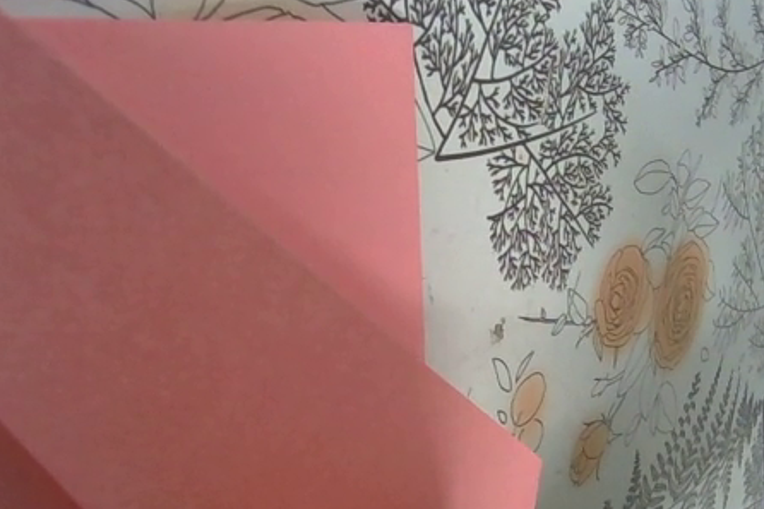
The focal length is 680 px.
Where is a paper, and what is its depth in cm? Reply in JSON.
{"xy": [254, 443], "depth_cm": 7.5}
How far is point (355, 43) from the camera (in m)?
0.088
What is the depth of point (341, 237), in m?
0.091
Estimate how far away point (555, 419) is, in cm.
15.4
